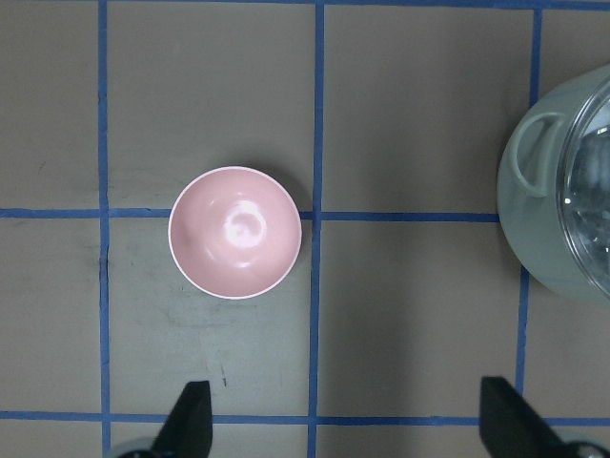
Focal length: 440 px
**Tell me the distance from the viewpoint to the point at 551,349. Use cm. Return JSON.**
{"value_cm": 51.1}

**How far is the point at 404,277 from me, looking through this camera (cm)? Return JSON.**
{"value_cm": 50.5}

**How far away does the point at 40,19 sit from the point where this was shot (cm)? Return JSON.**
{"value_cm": 48.5}

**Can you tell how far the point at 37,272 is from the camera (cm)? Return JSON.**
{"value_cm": 50.3}

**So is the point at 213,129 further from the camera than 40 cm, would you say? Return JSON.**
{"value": true}

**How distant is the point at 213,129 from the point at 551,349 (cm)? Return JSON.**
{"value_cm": 46.3}

